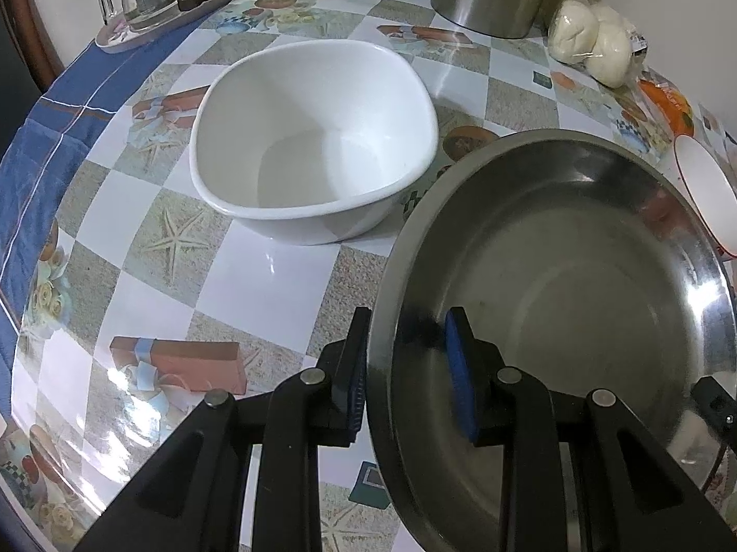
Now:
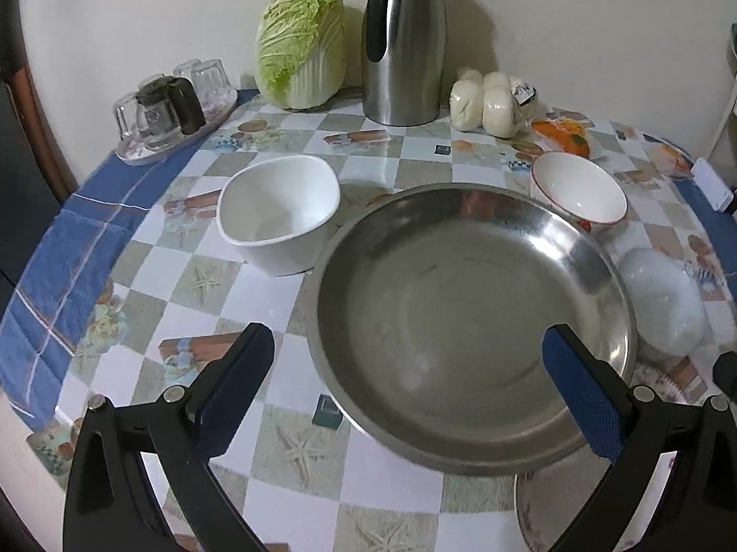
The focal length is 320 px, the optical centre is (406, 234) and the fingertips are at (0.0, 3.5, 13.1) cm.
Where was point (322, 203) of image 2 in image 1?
[384, 122]
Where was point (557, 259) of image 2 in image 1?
[690, 294]
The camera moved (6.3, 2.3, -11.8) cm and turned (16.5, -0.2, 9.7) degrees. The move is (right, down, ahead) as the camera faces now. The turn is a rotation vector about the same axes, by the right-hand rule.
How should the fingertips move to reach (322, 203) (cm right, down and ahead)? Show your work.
In image 1: (384, 122)
Lens distortion: small
With the camera's turn undone = (384, 122) rotated by (-16.5, 0.2, -9.7) degrees = (376, 223)
Parallax in x = 376 - 322 = 54 px
Pixels from centre = 376 - 406 = -30 px
Depth = (focal length * move right - pixels from centre * move ahead) / parallax = (320 * 6.3 - (-30) * (-11.8)) / 54 = (2016 - 354) / 54 = 1662 / 54 = 30.8 cm
Right of the camera ~ -8.3 cm
Down from the camera ~ -3.1 cm
From the fingertips = (right, down, depth) - fingertips = (-8.3, -3.1, 30.8) - (0.0, 3.5, 13.1) = (-8.3, -6.6, 17.7) cm
Between the fingers? no
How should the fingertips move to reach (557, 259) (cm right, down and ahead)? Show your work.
In image 1: (690, 294)
Lens distortion: too large to triangulate
Estimated depth ~ 25.4 cm
Right of the camera ~ 13.1 cm
Down from the camera ~ 2.1 cm
From the fingertips = (right, down, depth) - fingertips = (13.1, 2.1, 25.4) - (0.0, 3.5, 13.1) = (13.1, -1.4, 12.3) cm
Between the fingers? no
